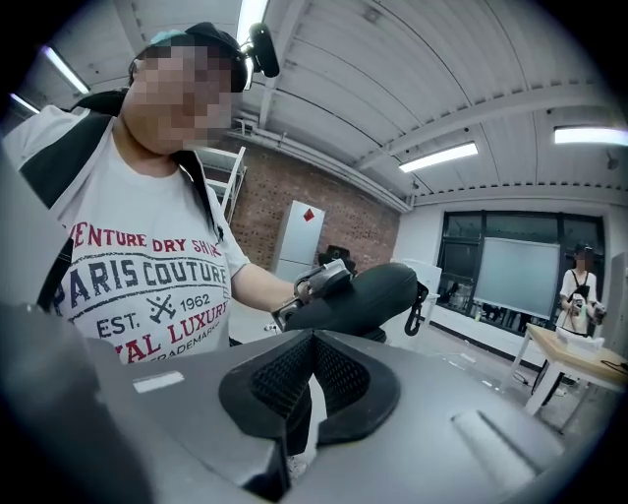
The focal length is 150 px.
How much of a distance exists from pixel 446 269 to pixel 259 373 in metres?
4.035

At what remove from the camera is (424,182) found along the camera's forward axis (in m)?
2.600

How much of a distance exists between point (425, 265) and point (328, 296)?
134.5 cm

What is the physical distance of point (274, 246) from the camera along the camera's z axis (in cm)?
258.0

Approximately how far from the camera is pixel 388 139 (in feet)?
6.210

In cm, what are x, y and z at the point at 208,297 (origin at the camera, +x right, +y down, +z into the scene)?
(-15.9, 6.8, 19.1)

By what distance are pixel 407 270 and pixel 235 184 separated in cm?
266.1

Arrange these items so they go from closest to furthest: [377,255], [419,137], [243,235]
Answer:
[419,137] < [243,235] < [377,255]

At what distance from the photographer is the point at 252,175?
2306 millimetres

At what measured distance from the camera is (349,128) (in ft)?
6.331

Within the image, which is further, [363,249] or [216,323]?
[363,249]

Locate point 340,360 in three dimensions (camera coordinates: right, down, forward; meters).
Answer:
(0.015, 0.061, 0.072)

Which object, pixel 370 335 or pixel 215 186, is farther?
pixel 215 186

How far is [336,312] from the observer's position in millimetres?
117

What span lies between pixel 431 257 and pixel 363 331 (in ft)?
12.915

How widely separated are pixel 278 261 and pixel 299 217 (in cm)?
68.7

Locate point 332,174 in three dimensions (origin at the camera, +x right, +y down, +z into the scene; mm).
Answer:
(387, -1606, 2878)

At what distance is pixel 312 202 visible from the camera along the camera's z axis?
9.105ft

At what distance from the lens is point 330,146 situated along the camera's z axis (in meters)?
2.482

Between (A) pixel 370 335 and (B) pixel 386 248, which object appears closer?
(A) pixel 370 335

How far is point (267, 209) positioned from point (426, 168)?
3.019m

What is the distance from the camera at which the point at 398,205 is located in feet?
10.937

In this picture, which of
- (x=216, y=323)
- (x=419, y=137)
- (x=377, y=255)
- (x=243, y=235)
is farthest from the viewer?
(x=377, y=255)
